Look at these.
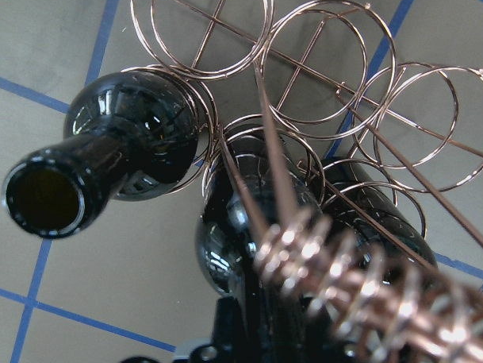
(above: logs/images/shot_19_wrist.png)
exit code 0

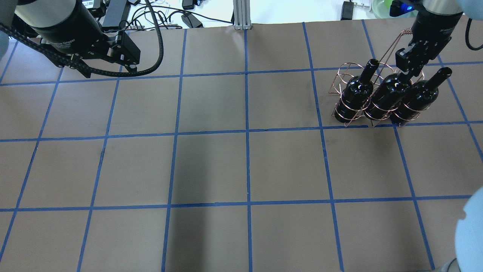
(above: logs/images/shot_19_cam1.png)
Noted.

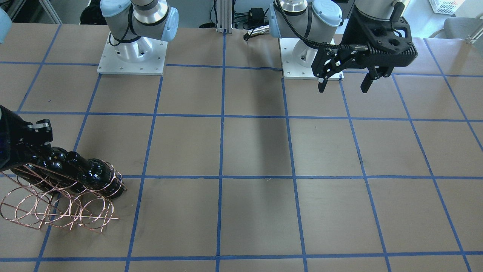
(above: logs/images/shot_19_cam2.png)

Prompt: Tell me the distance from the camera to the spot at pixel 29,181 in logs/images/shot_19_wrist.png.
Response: Maybe 10.8 cm.

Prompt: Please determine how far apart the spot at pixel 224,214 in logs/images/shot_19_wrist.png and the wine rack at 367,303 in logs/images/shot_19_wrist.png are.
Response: Around 6.9 cm.

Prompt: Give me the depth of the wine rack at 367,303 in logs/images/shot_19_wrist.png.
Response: The camera is 12.4 cm from the wine rack at 367,303 in logs/images/shot_19_wrist.png.

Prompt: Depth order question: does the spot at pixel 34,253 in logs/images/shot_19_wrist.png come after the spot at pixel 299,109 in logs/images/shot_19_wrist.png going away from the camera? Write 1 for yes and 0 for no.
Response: 1

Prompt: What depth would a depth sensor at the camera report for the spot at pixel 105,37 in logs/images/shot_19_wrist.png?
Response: Roughly 33.2 cm from the viewpoint.

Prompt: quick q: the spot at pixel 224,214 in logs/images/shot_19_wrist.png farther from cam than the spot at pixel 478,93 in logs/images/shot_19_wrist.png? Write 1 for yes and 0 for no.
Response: 0

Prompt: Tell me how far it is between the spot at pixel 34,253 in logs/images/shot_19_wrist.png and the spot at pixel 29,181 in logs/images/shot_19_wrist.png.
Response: Estimated: 35.4 cm.

